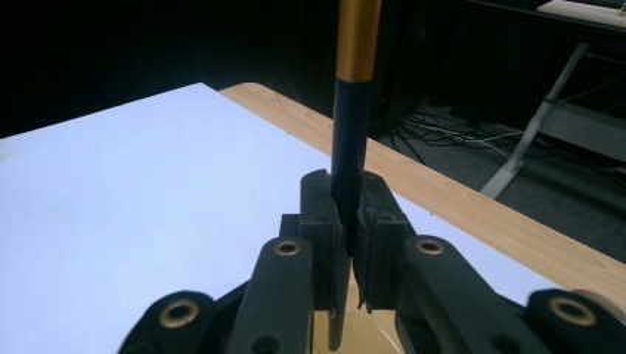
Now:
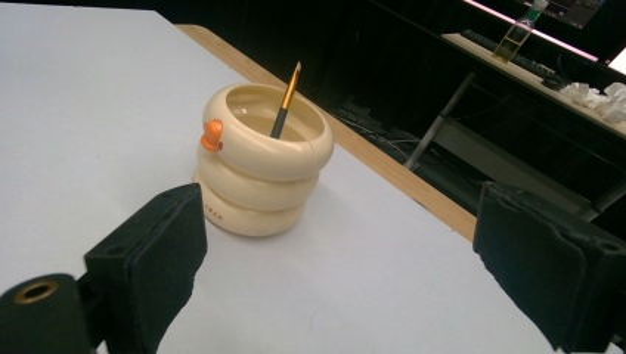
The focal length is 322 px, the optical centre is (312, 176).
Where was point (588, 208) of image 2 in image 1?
out of view
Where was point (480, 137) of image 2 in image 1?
[609, 118]
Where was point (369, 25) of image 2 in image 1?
[436, 18]
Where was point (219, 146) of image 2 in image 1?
out of view
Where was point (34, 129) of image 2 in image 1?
[53, 308]
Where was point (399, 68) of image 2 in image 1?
[478, 55]
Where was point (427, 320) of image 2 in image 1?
out of view
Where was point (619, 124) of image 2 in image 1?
out of view
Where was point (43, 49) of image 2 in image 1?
[81, 173]
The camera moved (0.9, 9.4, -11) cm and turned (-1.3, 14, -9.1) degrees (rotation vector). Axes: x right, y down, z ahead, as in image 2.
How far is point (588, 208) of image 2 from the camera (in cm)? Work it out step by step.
Match in image 1: out of view, so can't triangulate
Estimated depth: about 141.4 cm
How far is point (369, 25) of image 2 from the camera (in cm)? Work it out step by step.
Match in image 1: (436, 18)
Lens distortion: small
Corrected for the turn = (436, 18) rotated by (1.3, -14, 9.1) degrees = (375, 34)
Shift in y = 34 - 25 = 9 px, too small to triangulate
Estimated depth: about 160.8 cm
